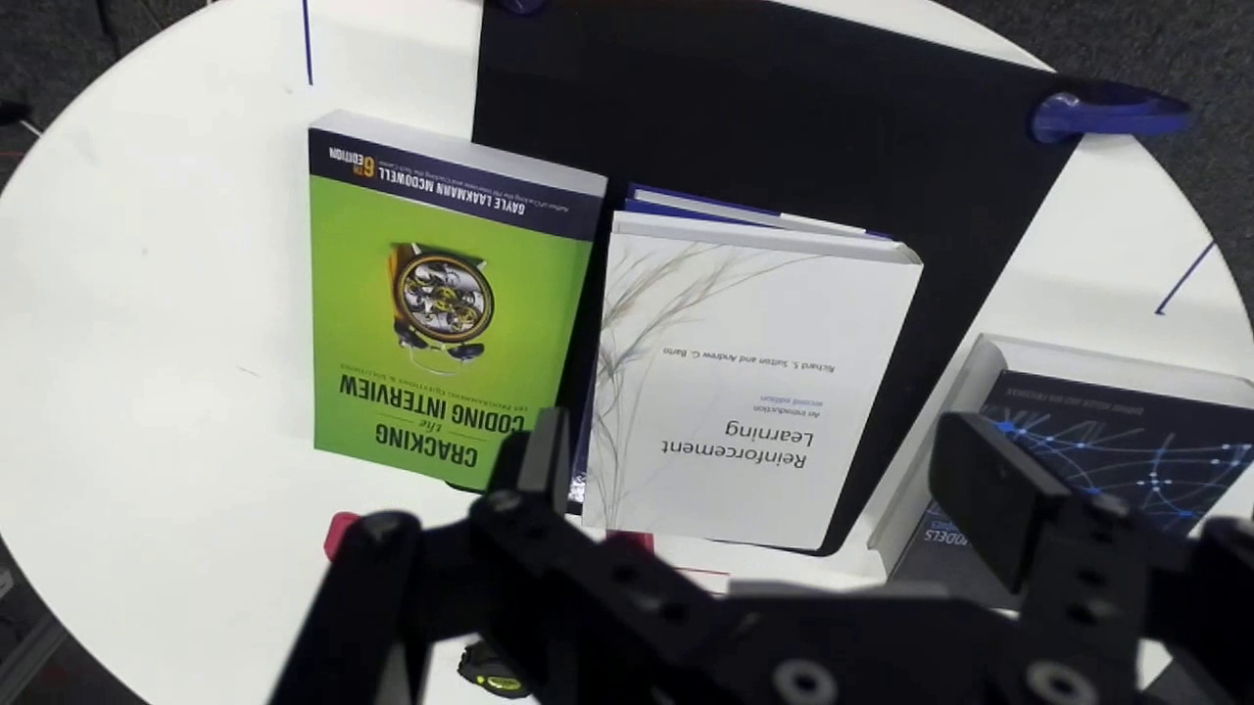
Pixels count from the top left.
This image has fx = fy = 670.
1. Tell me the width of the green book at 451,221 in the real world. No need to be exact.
7 inches wide.
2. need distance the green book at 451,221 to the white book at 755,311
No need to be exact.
That's roughly 8 inches.
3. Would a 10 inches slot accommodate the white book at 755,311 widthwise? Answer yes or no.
yes
